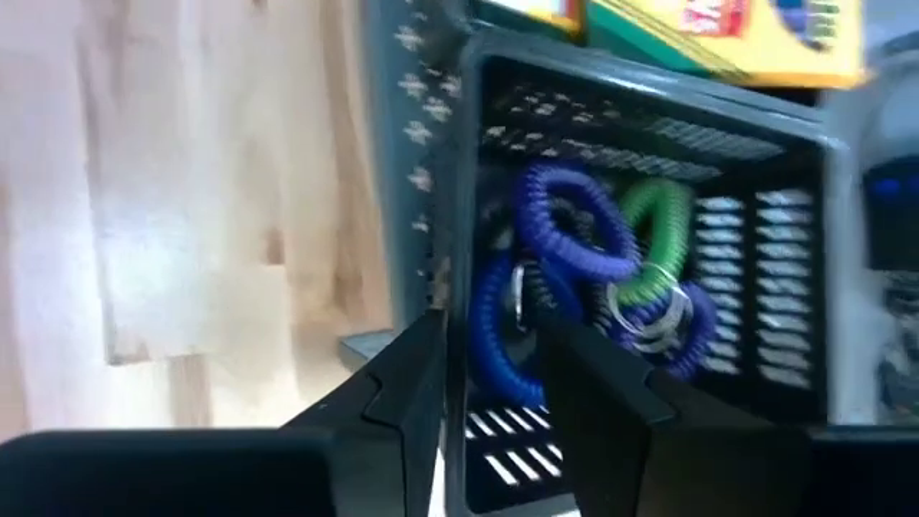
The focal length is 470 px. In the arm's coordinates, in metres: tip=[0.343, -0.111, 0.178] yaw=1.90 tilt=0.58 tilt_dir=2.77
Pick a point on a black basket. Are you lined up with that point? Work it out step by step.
Black basket: at (783, 216)
Where the gripper would land: (353, 308)
Error right in the image ≈ 0.132 m
Error up in the image ≈ 0.039 m
Image right, in the arm's axes = (cos(yaw), sin(yaw)) = (cos(1.90), sin(1.90)) = (-0.323, 0.946)
Image up, in the arm's axes = (-sin(yaw), cos(yaw)) = (-0.946, -0.323)
Move = error right × image right + error up × image up = 0.132 × (-0.323, 0.946) + 0.039 × (-0.946, -0.323) = (-0.080, 0.112) m
Goal = tip + move = (0.343, -0.111) + (-0.080, 0.112) = (0.263, 0.001) m
Length of the move = √((-0.080)² + 0.112²) = 0.138 m
Lined up (within 0.02 m)? 0.138 ≥ 0.02, so no
